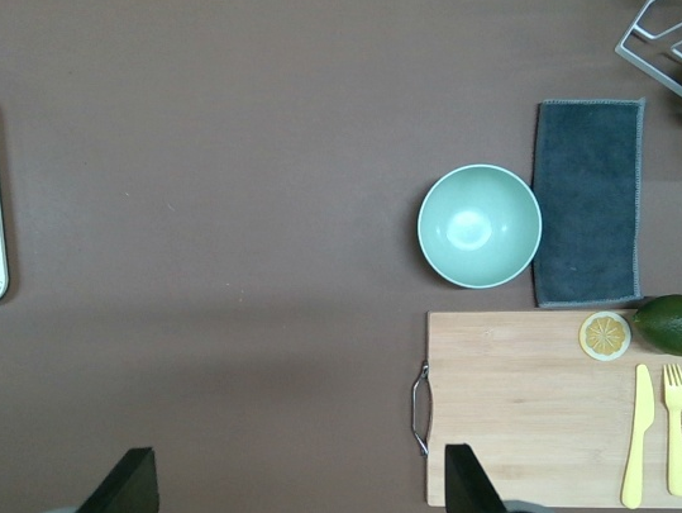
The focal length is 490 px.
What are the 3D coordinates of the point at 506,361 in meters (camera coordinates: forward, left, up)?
(0.577, -0.196, -0.125)

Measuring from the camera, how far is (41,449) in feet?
1.963

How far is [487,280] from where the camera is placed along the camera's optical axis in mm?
547

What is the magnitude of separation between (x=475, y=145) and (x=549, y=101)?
0.323 feet

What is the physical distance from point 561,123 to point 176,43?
46.3 centimetres

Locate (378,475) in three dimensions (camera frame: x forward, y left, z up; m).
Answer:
(0.590, -0.047, -0.269)

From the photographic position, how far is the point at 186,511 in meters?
0.596

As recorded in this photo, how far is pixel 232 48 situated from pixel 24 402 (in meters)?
0.506

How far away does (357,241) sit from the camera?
1.925ft

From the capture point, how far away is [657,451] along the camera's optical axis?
574mm

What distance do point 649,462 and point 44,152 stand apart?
81.9cm

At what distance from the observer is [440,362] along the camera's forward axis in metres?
0.579

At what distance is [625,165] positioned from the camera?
577 mm

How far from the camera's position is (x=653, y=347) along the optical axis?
57.2cm

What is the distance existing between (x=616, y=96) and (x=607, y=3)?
10.7cm

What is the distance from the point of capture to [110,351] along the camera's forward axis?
1.951ft

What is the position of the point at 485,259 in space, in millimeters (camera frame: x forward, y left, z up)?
(568, -167, -3)

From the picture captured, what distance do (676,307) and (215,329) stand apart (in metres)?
0.517
